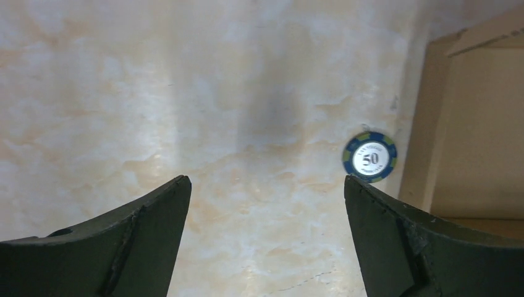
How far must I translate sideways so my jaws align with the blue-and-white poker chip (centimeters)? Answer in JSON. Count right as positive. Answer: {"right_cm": 7.7}
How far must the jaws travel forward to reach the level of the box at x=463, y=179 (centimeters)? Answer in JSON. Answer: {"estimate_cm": 3.3}
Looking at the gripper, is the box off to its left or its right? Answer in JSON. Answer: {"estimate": "right"}
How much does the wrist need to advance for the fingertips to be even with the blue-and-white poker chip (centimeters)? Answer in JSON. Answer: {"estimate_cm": 4.4}
